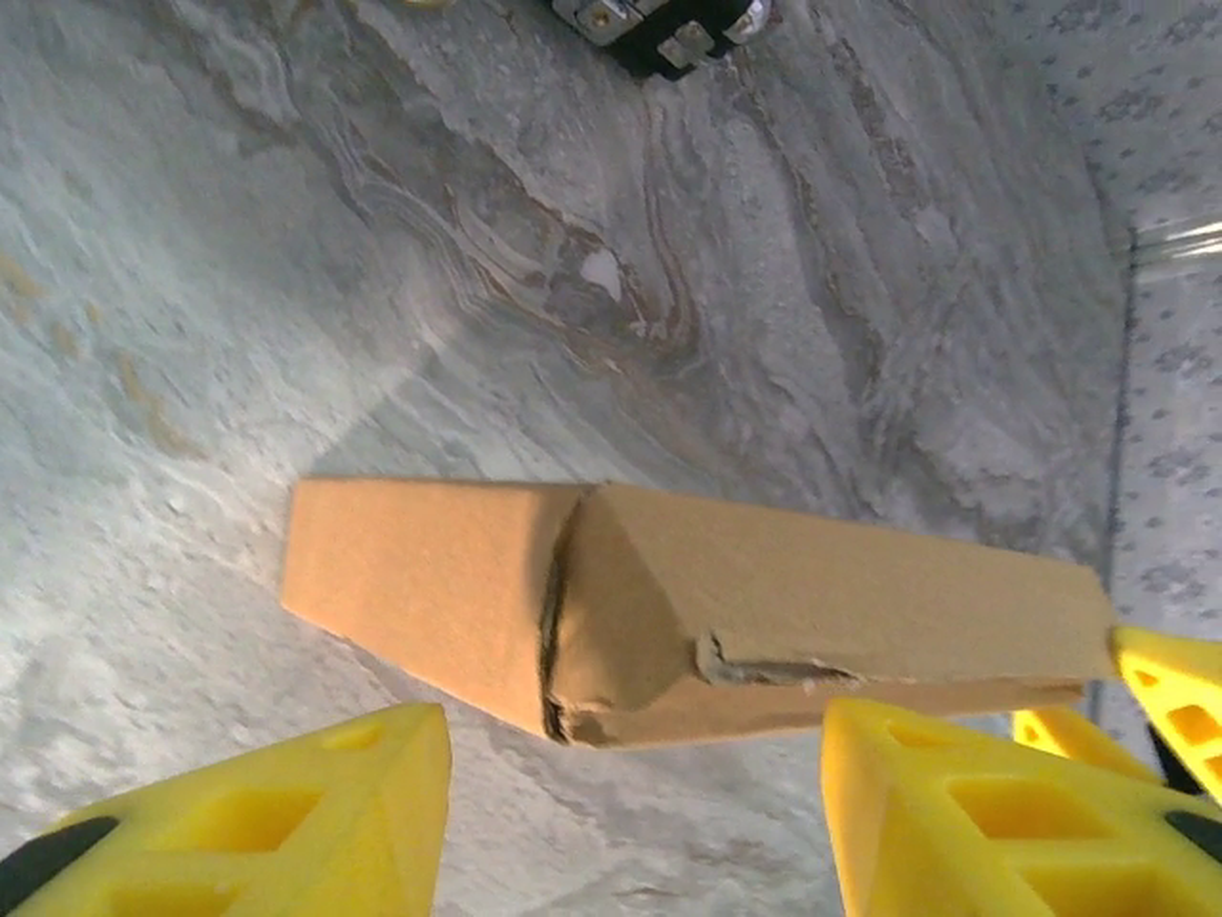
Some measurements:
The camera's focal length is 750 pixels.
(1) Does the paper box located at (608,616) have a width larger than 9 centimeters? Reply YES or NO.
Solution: NO.
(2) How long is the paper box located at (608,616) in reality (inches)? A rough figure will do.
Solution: 10 inches.
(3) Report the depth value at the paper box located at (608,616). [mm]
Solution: 108 millimeters.
